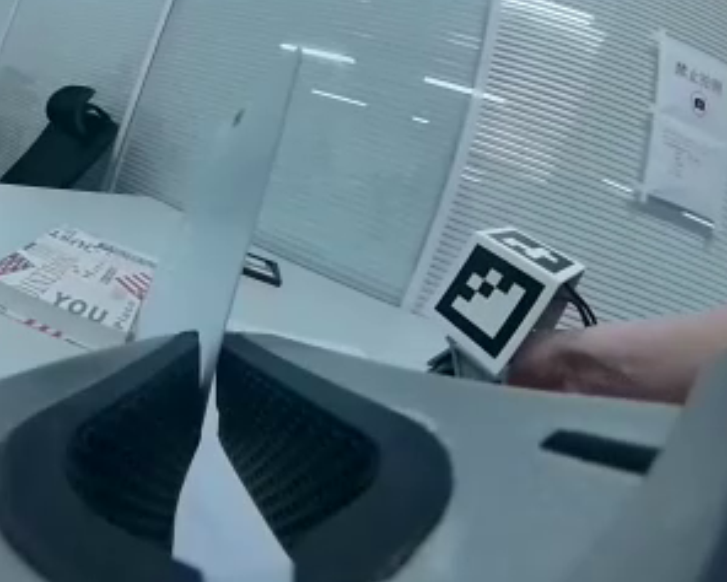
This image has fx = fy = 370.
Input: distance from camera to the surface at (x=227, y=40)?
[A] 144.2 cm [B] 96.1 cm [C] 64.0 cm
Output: B
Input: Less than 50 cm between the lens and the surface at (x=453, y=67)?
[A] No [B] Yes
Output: A
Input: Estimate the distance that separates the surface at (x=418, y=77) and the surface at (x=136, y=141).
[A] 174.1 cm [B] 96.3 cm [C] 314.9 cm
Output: B
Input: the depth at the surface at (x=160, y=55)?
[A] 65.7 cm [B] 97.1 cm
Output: B
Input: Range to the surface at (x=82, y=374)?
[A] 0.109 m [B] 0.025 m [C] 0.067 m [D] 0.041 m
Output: C
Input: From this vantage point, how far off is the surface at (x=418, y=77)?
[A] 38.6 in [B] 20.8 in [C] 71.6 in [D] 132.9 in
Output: A
